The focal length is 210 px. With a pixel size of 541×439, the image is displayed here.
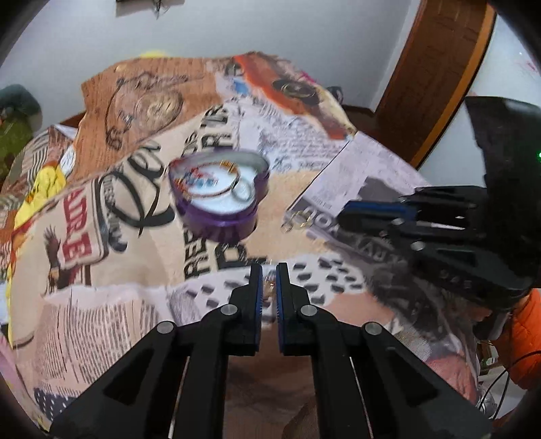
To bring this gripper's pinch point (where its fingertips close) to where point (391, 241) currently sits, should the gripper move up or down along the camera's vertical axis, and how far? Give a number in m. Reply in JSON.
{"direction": "up", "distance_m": 0.021}

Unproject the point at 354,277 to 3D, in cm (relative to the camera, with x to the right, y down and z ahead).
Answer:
(6.9, 4.9, 15.6)

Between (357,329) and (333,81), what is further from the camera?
(333,81)

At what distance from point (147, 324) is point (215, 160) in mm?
167

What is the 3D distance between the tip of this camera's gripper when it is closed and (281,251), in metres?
0.04

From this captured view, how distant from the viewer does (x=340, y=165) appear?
273 mm

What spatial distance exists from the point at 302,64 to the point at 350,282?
167.5 cm

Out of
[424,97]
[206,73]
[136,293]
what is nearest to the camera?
[136,293]

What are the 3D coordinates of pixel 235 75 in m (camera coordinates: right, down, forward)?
(-0.120, -0.481, 0.574)

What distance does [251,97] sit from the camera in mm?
393

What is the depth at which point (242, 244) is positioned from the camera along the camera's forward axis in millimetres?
171

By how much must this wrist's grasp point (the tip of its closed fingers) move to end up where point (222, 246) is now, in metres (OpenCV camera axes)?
(-0.039, -0.011, 0.036)

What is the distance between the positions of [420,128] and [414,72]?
0.55 metres

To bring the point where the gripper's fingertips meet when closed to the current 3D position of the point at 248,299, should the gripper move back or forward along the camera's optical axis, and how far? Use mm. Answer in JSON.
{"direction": "back", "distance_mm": 43}

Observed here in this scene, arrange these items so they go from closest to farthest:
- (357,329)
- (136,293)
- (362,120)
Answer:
(357,329)
(136,293)
(362,120)

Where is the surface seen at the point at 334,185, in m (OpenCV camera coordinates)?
(0.078, -0.039, 0.244)

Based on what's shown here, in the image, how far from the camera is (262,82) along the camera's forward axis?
0.57 metres

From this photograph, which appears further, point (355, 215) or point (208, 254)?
point (208, 254)

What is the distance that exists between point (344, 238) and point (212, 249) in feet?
0.40

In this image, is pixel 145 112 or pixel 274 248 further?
pixel 145 112

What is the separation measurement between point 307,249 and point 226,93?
41.5 cm

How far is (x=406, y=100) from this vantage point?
140.1 cm

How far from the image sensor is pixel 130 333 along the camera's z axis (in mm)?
106

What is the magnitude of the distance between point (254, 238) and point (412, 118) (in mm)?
2029

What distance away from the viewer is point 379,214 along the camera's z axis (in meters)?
0.13

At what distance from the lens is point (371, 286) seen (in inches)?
5.84

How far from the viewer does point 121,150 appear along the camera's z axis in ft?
1.16
